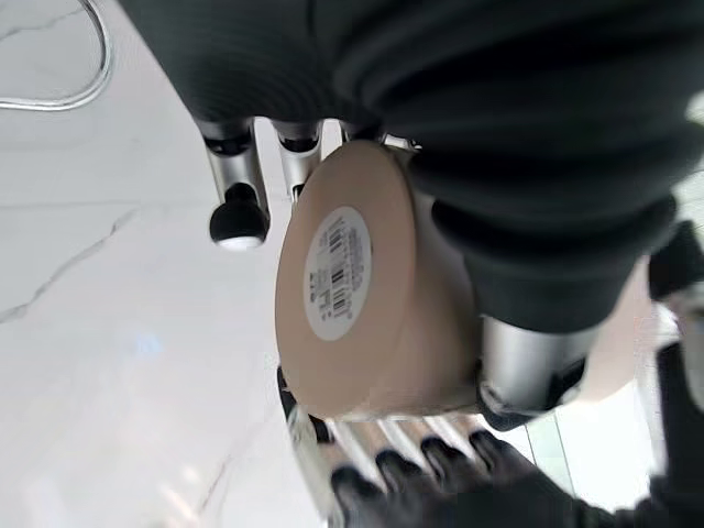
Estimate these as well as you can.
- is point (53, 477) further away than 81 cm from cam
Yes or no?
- No.
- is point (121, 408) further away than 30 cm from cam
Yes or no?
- Yes.
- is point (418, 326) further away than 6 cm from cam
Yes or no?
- Yes.
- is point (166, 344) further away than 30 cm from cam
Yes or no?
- Yes.
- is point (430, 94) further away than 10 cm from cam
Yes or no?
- No.
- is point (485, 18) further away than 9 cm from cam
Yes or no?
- No.
